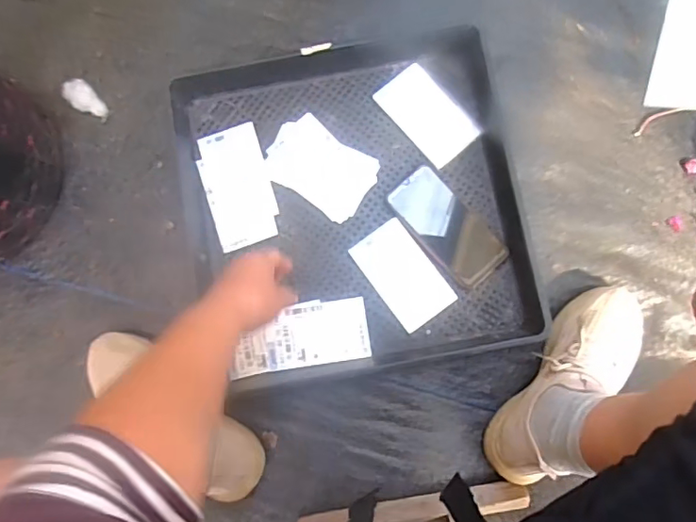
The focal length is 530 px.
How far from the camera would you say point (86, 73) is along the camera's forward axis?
72.9 centimetres

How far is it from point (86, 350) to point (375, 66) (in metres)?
0.53

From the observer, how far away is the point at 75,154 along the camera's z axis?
723mm

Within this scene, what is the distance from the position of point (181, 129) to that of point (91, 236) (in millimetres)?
190

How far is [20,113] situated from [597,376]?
742mm

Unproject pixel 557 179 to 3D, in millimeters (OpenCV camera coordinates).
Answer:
(275, -107, 700)

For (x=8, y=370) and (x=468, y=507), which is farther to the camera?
(x=8, y=370)

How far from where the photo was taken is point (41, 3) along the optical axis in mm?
748

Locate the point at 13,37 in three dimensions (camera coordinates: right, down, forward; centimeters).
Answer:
(-46.1, -30.9, 73.6)

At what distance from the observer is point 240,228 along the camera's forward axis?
27.40 inches

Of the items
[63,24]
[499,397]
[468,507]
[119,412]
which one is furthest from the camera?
[63,24]

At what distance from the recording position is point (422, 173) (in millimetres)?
689

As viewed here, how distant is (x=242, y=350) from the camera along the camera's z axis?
2.222ft

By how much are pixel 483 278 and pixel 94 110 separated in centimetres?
56.1

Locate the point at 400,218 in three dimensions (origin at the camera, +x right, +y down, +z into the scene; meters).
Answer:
(0.068, -0.056, 0.692)

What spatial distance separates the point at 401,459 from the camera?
0.67 meters

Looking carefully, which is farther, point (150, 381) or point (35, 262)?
point (35, 262)

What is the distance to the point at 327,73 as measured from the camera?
2.334ft

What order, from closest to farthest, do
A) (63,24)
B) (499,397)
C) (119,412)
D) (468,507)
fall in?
(119,412) < (468,507) < (499,397) < (63,24)

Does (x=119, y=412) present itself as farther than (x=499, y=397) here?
No

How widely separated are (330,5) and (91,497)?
2.236ft

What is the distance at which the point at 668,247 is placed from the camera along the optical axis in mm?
691

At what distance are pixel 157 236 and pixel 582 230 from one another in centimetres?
55.8
